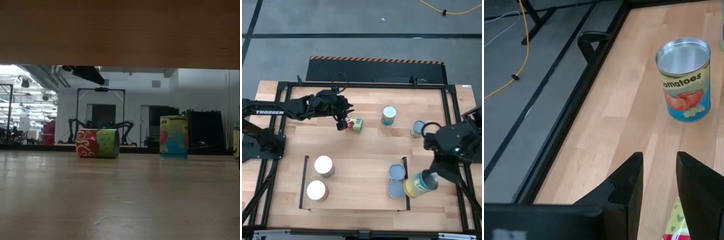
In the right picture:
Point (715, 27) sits 0.410 m from the camera.
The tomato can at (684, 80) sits 0.245 m from the camera.
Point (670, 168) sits 0.284 m from the camera.
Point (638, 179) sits 0.078 m from the camera.
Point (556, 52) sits 2.328 m from the camera.
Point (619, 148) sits 0.334 m from the camera.
